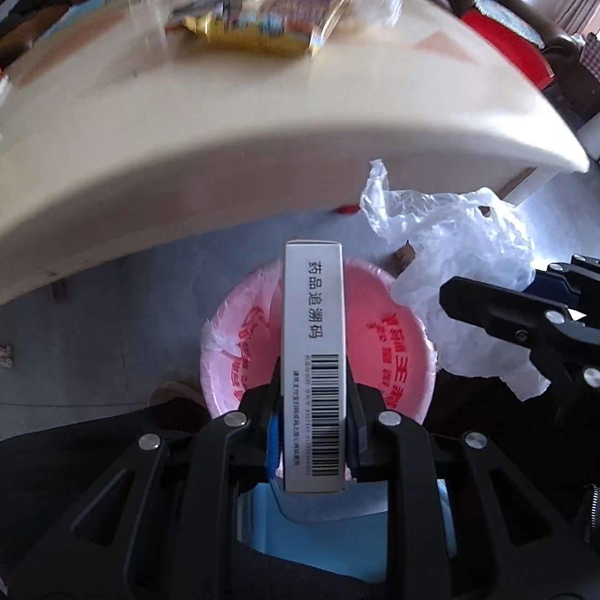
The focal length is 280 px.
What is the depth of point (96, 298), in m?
0.539
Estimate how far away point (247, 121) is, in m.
0.127
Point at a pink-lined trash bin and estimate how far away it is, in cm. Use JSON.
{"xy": [397, 351], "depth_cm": 36.5}
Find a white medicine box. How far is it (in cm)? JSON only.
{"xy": [314, 333], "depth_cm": 8.7}
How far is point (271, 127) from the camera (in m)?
0.129
